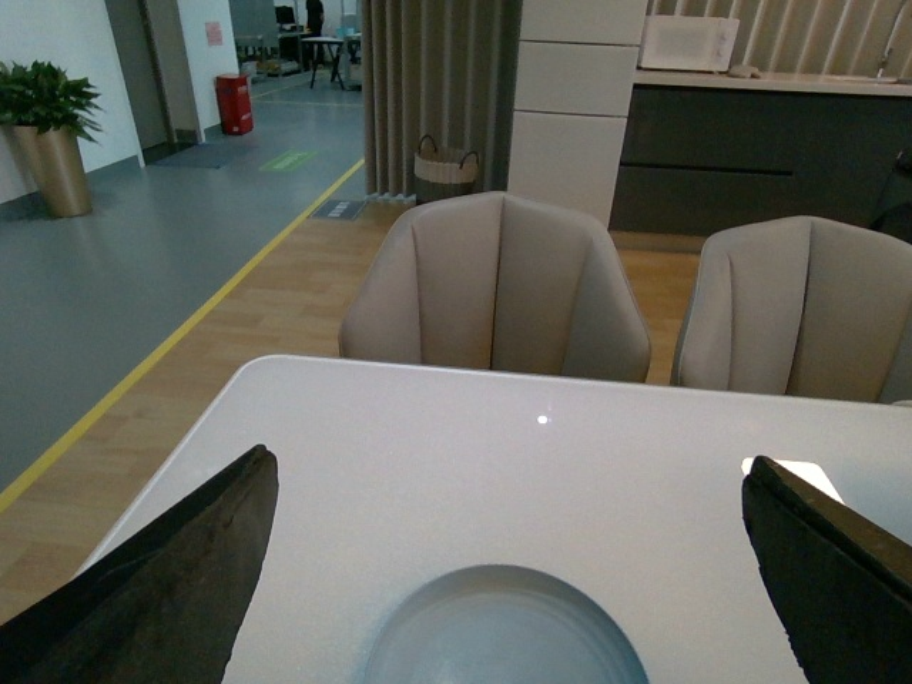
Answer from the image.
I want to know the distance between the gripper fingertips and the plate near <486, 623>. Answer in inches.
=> About 15.5 inches from the plate near <486, 623>.
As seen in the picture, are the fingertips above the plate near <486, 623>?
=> Yes.
